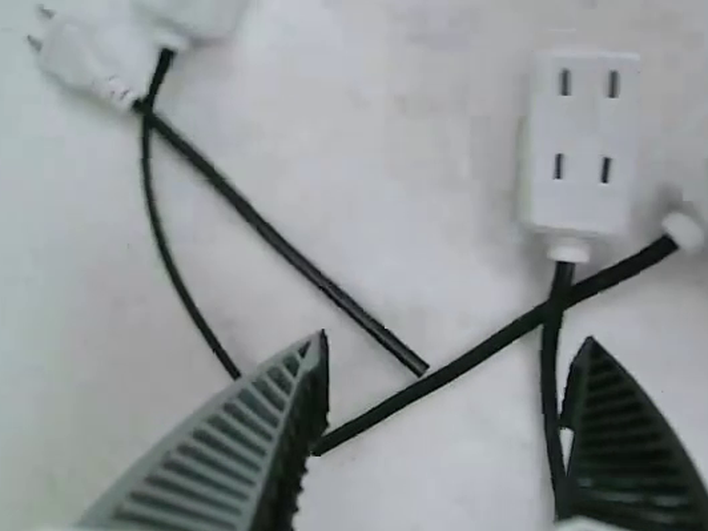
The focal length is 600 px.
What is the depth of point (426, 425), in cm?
18.6
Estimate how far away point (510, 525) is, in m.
0.18
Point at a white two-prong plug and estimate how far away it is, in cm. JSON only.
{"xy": [83, 49], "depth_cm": 18.9}
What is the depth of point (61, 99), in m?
0.19
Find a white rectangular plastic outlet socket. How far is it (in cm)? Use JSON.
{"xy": [583, 137], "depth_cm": 15.9}
